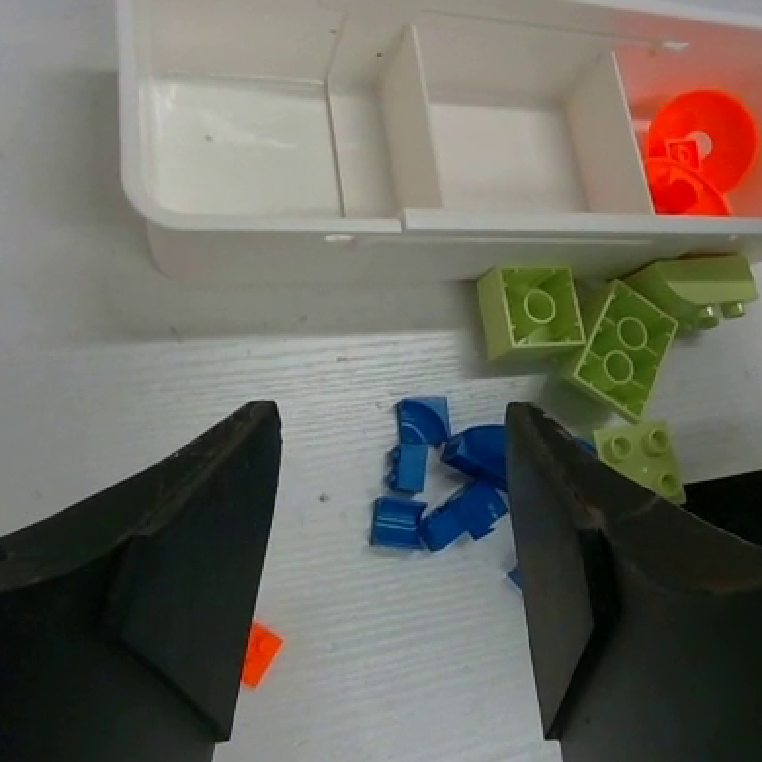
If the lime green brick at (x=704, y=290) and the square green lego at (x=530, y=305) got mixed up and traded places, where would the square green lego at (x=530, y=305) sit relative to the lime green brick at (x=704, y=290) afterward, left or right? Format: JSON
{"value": "right"}
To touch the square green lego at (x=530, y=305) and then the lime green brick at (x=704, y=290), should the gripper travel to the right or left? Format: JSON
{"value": "right"}
